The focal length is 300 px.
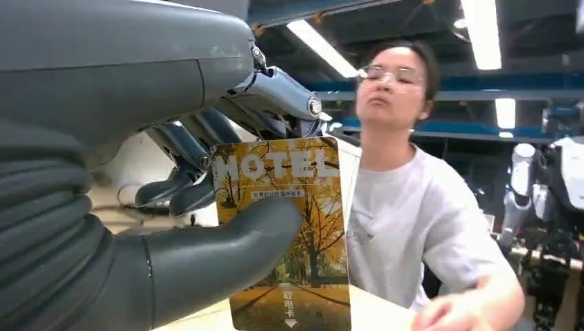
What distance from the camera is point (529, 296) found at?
2.041m
